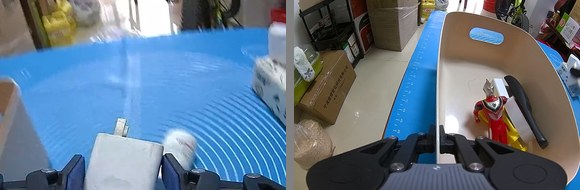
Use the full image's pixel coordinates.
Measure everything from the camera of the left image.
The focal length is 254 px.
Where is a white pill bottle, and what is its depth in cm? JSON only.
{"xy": [180, 143], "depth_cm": 25.0}
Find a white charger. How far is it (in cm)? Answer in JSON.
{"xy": [121, 178], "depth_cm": 12.0}
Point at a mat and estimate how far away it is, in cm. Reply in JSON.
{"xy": [226, 102], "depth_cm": 33.0}
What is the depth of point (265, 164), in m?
0.246
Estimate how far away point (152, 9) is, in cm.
182.4
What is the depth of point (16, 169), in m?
0.198
